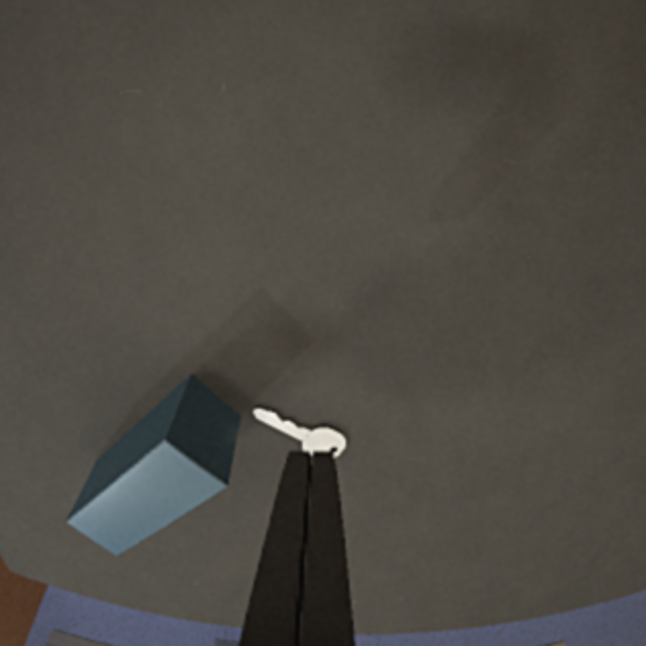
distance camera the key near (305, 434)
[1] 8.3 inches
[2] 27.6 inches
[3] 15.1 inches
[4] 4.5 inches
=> 1
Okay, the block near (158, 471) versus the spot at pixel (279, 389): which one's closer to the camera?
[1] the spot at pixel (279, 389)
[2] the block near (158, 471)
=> 2
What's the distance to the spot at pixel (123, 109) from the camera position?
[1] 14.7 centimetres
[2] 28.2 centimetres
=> 1
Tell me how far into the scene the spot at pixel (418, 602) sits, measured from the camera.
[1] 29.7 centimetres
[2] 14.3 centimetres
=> 1
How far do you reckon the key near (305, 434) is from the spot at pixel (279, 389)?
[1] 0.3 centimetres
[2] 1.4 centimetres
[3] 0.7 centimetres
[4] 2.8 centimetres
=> 4
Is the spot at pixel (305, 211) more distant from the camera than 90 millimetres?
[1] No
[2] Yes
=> 2
